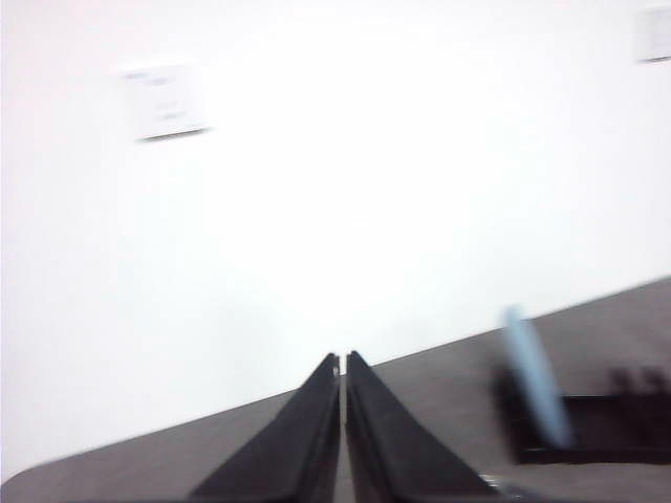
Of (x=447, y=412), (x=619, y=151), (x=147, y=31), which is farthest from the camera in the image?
(x=619, y=151)

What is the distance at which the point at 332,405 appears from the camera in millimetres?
96

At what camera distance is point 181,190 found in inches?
27.81

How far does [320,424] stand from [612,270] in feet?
3.65

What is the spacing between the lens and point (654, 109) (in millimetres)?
938

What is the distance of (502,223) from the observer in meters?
0.91

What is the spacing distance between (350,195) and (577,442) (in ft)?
1.63

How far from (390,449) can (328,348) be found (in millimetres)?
806

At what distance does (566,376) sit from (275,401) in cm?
50.9

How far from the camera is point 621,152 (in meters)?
0.94

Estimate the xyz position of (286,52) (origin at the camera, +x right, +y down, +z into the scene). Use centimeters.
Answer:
(-9.1, -29.0, 69.9)

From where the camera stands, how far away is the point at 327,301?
834 millimetres

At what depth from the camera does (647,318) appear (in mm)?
966

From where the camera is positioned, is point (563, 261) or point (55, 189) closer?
point (55, 189)

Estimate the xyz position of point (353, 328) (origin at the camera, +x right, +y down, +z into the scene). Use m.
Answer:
(0.009, 0.143, 0.875)

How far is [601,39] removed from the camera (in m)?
0.85

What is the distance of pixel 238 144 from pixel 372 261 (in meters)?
0.30

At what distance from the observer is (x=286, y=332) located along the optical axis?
2.712 ft

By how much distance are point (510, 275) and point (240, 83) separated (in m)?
0.62

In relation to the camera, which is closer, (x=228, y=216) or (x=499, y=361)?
(x=228, y=216)

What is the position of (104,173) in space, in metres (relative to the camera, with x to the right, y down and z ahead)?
(-0.342, -0.108, 0.670)

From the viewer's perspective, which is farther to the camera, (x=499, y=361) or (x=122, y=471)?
(x=499, y=361)

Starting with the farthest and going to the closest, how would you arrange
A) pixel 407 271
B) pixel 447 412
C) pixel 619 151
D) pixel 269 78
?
pixel 619 151
pixel 407 271
pixel 447 412
pixel 269 78
